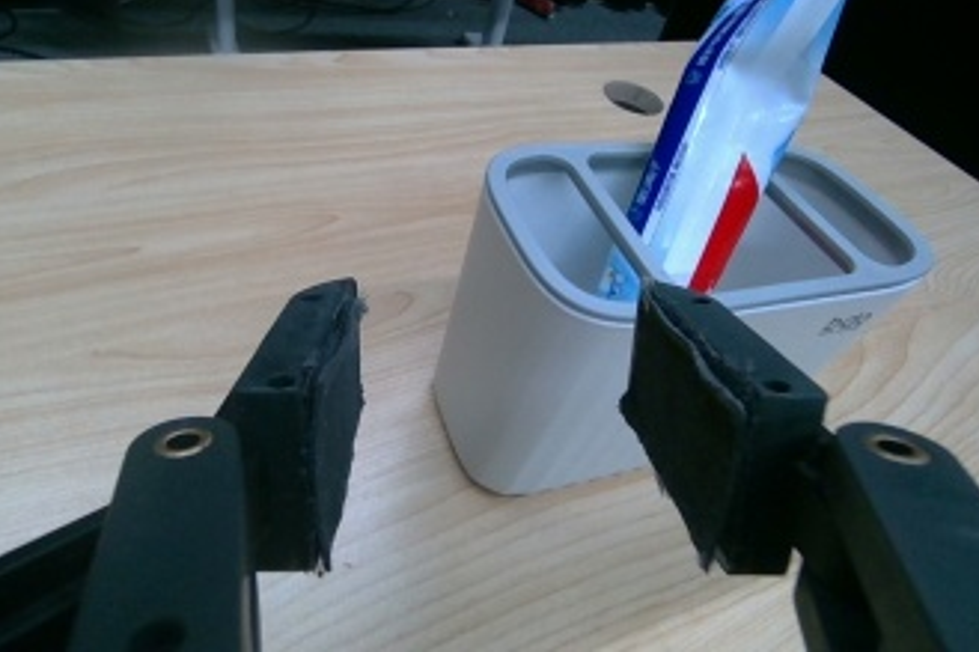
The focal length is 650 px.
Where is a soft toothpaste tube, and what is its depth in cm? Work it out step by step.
Location: (751, 72)
Edge pixels: (689, 68), (798, 123)
Apparent size = sqrt((798 - 689)^2 + (123 - 68)^2) = 122 px
Actual size: about 4.2 cm
Depth = focal length * actual size / apparent size = 650 * 4.2 / 122 = 22.4 cm
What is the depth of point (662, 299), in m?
0.095
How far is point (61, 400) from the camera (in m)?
0.244
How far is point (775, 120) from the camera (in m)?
0.214
